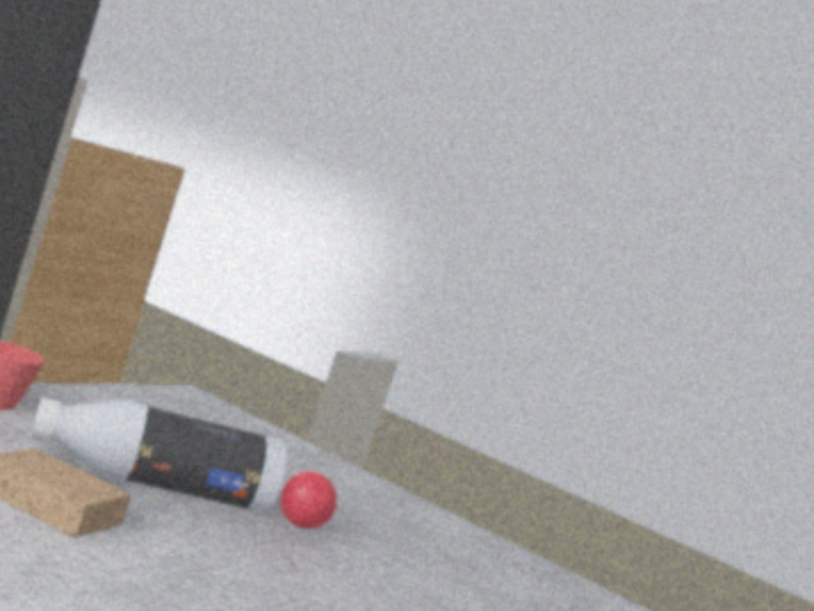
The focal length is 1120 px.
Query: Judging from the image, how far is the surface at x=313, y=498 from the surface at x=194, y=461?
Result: 9 centimetres.
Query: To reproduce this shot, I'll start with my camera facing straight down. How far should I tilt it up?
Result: 84°.
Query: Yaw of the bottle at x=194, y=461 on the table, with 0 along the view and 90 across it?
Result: 72°.
